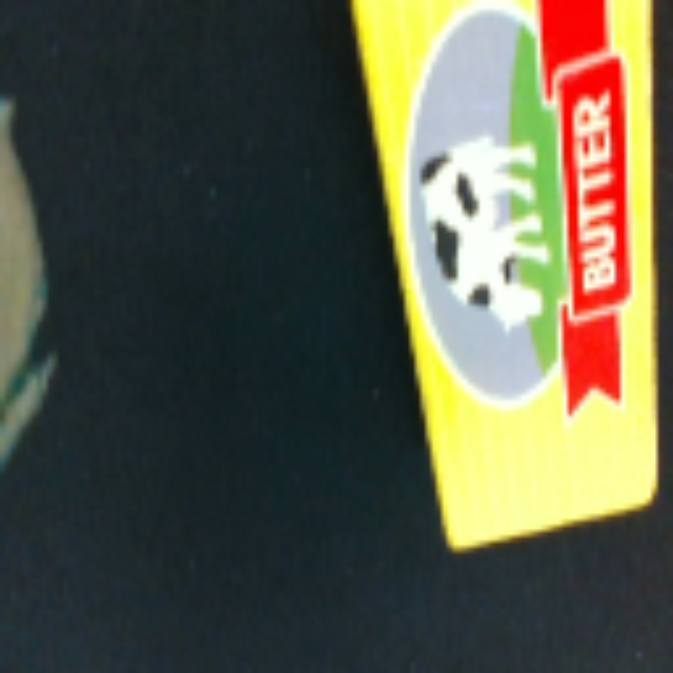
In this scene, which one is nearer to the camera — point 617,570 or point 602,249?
point 602,249

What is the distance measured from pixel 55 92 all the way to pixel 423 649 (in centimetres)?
12.4

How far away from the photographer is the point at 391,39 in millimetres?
92

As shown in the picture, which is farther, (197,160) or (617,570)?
(617,570)

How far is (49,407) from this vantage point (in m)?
0.129

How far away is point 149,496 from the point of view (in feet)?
0.455

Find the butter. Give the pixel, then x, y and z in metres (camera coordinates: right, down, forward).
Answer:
(528, 249), at (0.031, -0.011, 0.104)

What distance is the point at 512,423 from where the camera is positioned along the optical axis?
0.116 meters

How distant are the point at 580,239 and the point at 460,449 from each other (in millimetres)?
35

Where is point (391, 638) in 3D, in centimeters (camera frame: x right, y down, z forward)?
(1.4, 5.5, 15.9)

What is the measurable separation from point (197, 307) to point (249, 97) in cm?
3.2

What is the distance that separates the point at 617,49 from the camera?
9.2 centimetres

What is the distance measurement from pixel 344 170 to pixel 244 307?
0.028m

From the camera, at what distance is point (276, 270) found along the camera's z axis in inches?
4.78

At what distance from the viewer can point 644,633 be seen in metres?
0.163

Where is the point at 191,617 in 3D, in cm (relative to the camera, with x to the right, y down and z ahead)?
(-3.4, 4.8, 15.2)

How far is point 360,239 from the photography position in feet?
0.394
